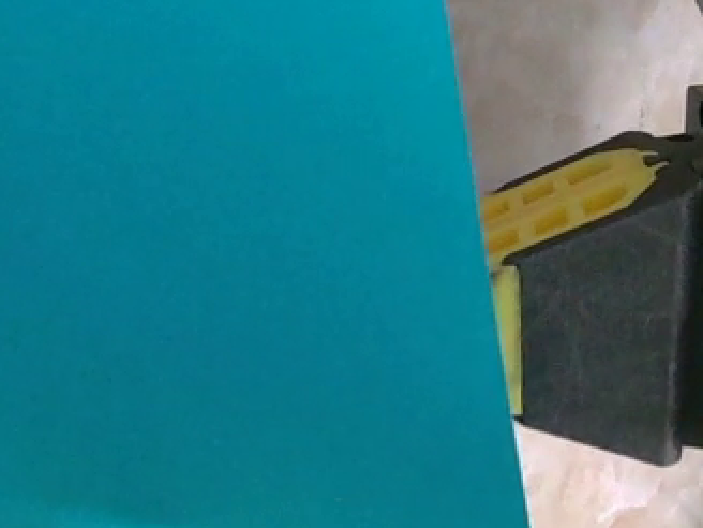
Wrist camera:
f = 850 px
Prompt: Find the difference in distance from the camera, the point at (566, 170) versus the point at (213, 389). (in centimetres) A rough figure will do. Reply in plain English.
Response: The depth gap between the point at (213, 389) and the farther point at (566, 170) is 10 centimetres.

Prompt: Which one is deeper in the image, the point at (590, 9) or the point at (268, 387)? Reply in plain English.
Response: In this photo, of the point at (268, 387) and the point at (590, 9), the more distant one is the point at (590, 9).

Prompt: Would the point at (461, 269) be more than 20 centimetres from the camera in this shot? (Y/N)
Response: N

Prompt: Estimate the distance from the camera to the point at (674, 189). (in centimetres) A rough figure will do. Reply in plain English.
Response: In this image, the depth of the point at (674, 189) is roughly 15 centimetres.

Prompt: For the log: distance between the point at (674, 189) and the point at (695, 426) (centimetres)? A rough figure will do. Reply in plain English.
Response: Going straight from the point at (674, 189) to the point at (695, 426) covers 5 centimetres.

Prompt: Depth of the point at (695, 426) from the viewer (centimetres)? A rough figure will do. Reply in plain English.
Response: From the lens, the point at (695, 426) is about 17 centimetres away.

